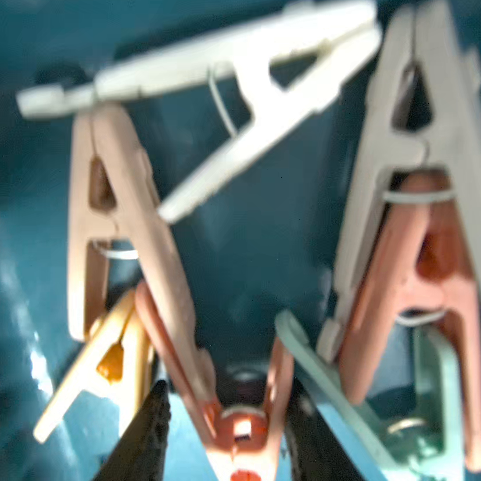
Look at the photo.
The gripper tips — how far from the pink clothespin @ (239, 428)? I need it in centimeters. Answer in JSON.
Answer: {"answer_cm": 1.0}
